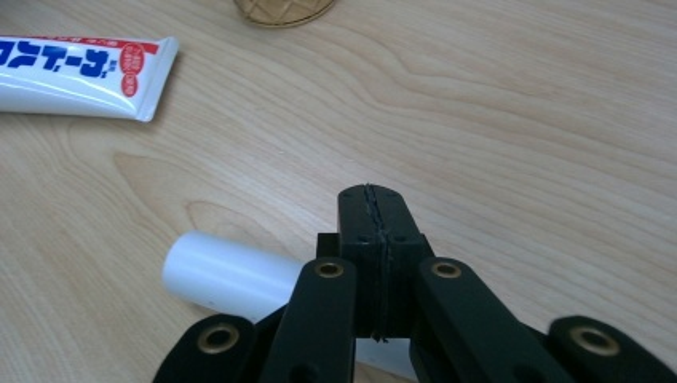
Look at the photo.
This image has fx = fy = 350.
1. depth from camera for the surface at <382, 350>
Answer in inches. Answer in a sentence.
The range from the camera to the surface at <382, 350> is 3.6 inches.
2. I want to know how far the surface at <613, 321> is from the camera. Answer in inches. Answer in a sentence.
The camera sees the surface at <613, 321> at a depth of 4.5 inches.
3. Is the surface at <77, 51> less than 4 inches away from where the picture was taken?
No
4. Camera-wise, the surface at <455, 262> or the surface at <267, 283>, which is closer? Answer in a sentence.
When the surface at <455, 262> and the surface at <267, 283> are compared by distance to the camera, the closer is the surface at <455, 262>.
5. Not the pixel distance, the real one: how far is the surface at <382, 350> from the surface at <613, 321> in inches? Answer in a sentence.
distance from the surface at <382, 350> to the surface at <613, 321> is roughly 3.3 inches
6. Camera-to-surface at <48, 281> range in inches? Answer in a sentence.
The estimated depth of the surface at <48, 281> from the camera is 5.9 inches.
